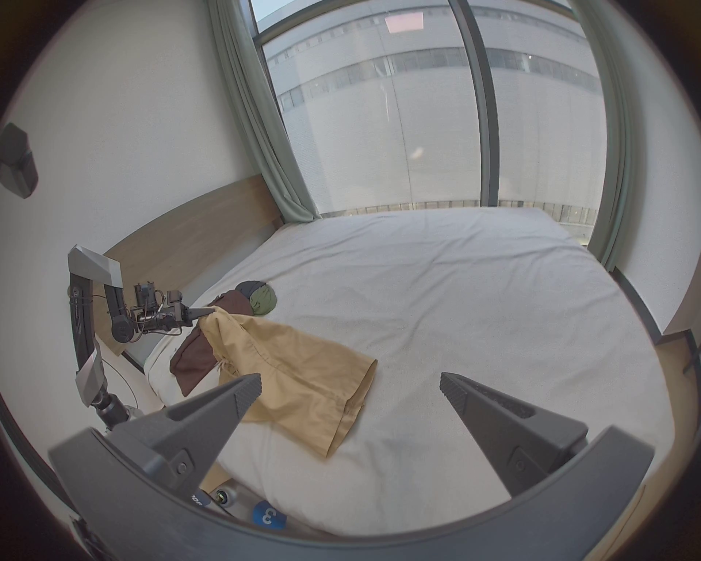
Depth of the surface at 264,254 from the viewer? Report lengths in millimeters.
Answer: approx. 1108 mm
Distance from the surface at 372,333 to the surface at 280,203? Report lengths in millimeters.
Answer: approx. 1290 mm
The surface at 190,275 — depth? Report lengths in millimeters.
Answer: approx. 862 mm
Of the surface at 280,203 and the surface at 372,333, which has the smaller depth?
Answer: the surface at 372,333
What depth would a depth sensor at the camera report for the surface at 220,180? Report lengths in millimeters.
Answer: approx. 1048 mm
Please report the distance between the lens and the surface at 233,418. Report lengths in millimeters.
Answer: approx. 63 mm
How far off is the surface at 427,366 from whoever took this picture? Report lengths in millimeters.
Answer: approx. 377 mm
